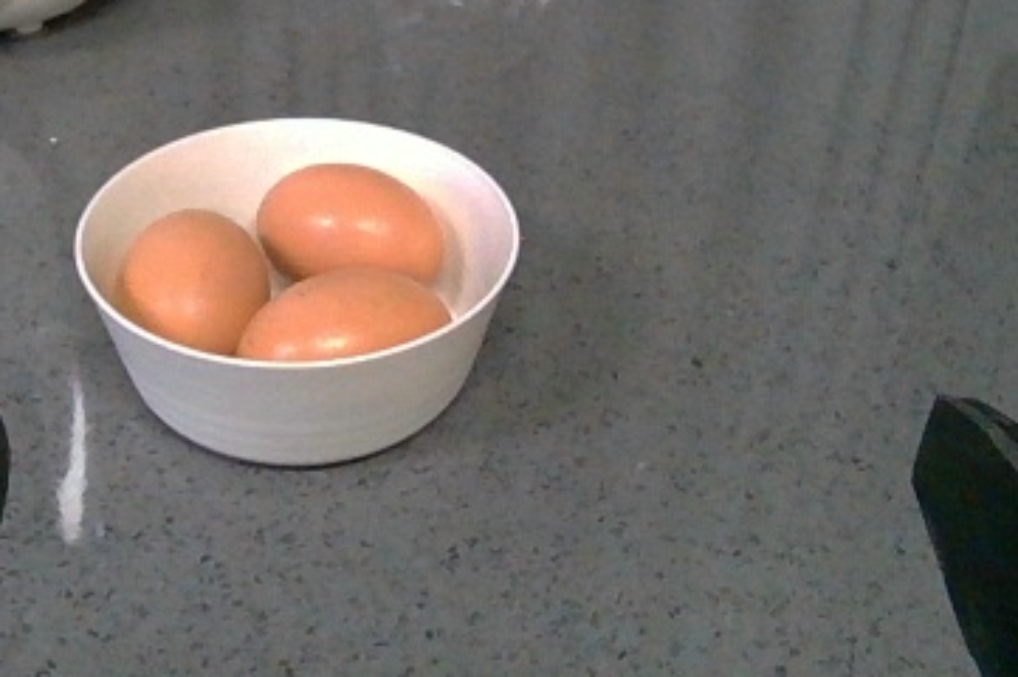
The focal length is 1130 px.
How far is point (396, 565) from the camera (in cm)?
26.4
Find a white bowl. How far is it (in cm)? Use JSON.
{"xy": [356, 404], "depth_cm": 27.0}
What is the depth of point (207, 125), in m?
0.453
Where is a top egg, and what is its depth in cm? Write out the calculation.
Position in the image: (331, 218)
Opposite edges: (257, 218), (440, 226)
Span in pixels = √((440 − 257)² + (226 − 218)²) = 183 px
Actual span ≈ 5.4 cm
Distance from the camera = focal length × actual span / span in pixels = 1130 × 5.4 / 183 = 33.3 cm
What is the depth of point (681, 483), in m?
0.286
